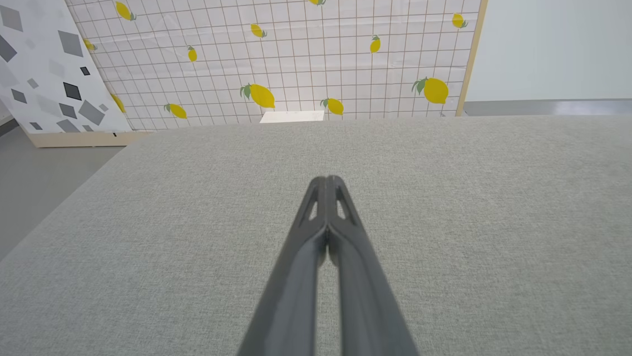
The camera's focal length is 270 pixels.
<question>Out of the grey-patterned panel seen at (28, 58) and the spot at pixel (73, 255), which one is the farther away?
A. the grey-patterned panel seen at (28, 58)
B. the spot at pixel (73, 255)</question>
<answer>A</answer>
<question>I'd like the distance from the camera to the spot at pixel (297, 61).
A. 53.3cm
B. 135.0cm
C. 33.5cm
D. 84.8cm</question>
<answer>D</answer>
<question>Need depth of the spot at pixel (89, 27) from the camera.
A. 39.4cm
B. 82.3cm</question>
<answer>B</answer>
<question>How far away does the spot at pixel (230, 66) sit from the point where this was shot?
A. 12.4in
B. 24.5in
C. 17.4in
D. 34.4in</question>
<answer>D</answer>
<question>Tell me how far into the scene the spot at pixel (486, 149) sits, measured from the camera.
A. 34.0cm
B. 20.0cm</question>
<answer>A</answer>
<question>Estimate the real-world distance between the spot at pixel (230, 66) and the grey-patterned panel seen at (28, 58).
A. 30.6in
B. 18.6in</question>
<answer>A</answer>
